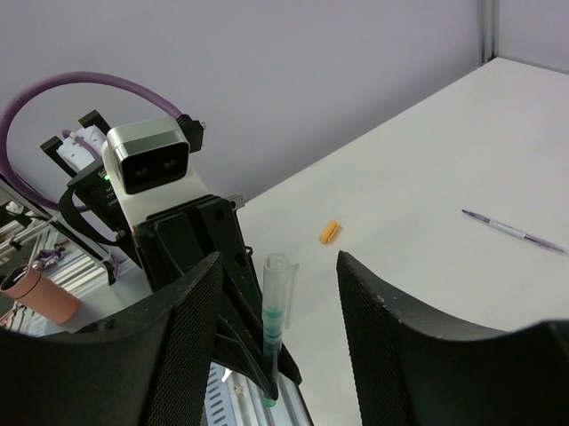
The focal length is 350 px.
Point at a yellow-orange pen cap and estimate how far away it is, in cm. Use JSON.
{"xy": [326, 234], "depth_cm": 59.4}
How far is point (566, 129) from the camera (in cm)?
56.7
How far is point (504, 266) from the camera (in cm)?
45.3
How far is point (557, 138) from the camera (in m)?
0.56
